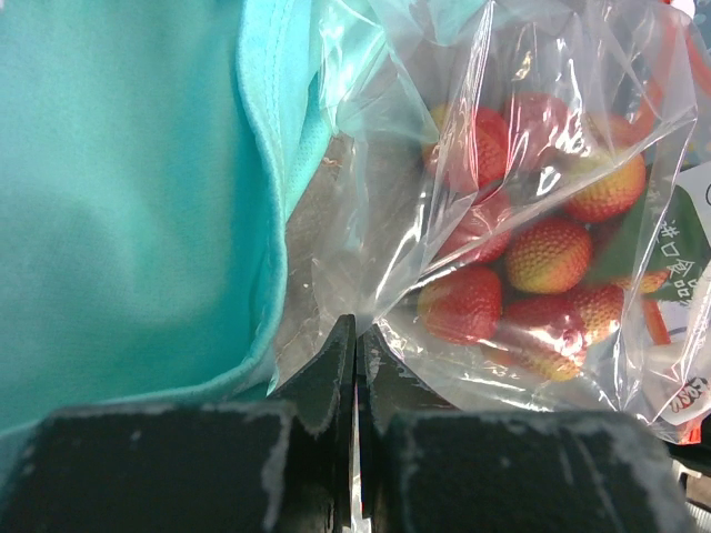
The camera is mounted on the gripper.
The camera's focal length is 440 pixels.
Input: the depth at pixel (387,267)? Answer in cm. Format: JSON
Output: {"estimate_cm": 17.4}
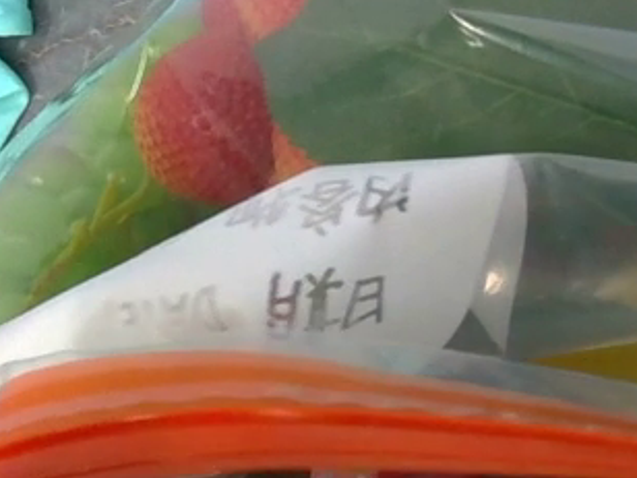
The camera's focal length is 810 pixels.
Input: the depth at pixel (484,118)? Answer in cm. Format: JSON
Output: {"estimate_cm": 11.8}
